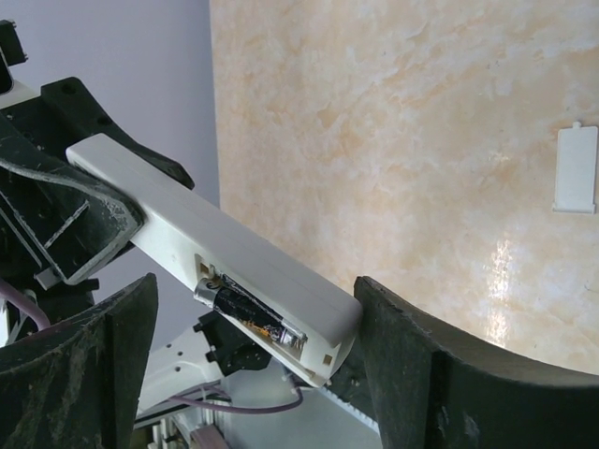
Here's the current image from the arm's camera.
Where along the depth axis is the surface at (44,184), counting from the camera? 194 millimetres
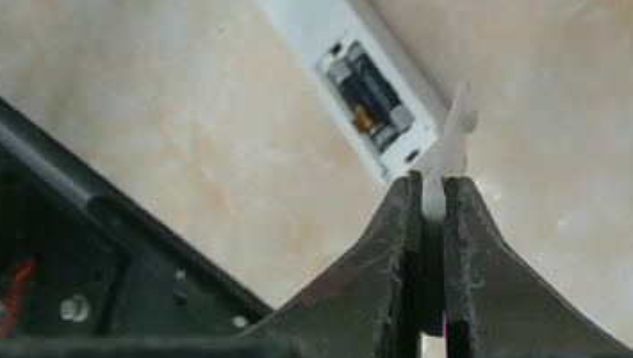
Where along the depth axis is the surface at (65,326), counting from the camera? 438 millimetres
